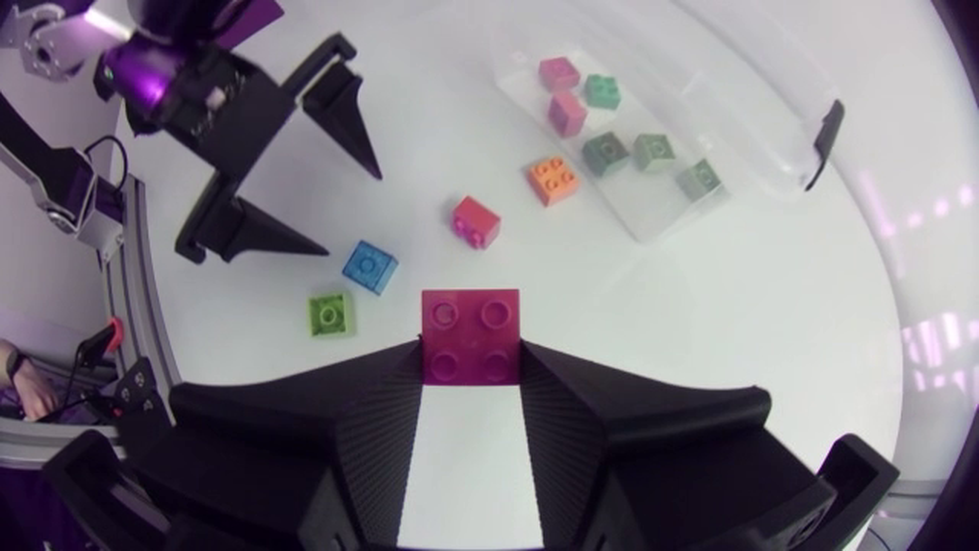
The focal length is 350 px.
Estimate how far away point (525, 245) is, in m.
0.280
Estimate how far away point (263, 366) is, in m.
0.251
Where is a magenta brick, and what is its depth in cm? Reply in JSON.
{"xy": [470, 337], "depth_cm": 10.2}
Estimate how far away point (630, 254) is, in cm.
27.6
